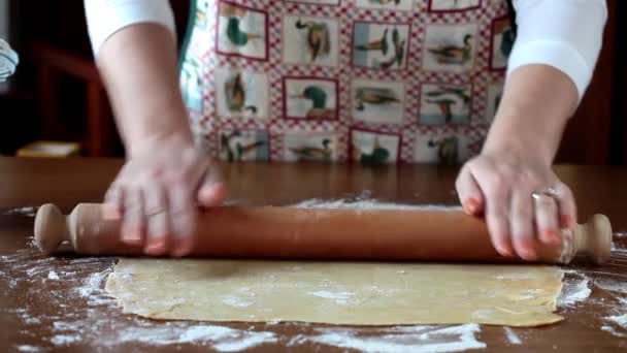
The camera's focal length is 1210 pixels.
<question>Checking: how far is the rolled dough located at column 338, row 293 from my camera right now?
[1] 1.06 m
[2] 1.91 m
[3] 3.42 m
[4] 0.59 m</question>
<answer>[1] 1.06 m</answer>
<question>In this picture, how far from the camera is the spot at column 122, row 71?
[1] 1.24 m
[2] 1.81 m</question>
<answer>[1] 1.24 m</answer>
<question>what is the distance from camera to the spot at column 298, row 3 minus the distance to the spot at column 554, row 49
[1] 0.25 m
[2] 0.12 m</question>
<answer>[1] 0.25 m</answer>
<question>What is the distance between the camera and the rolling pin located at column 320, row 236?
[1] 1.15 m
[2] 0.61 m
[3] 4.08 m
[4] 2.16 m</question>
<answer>[1] 1.15 m</answer>
